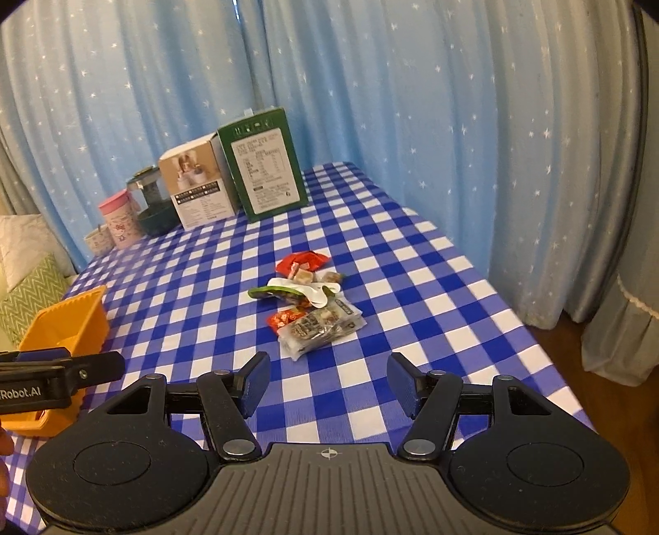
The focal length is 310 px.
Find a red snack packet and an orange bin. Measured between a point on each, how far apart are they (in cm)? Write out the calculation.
Red snack packet: at (312, 259), depth ≈ 41.9 cm
Orange bin: at (67, 327), depth ≈ 40.7 cm
Gap across the image ≈ 46.7 cm
Depth gap = 41.9 - 40.7 = 1.2 cm
Straight-line distance = sqrt(gap across the image^2 + depth gap^2) = sqrt(46.7^2 + 1.2^2) = 46.7 cm
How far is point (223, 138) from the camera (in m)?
0.482
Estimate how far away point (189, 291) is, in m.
0.448
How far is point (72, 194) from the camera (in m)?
0.954
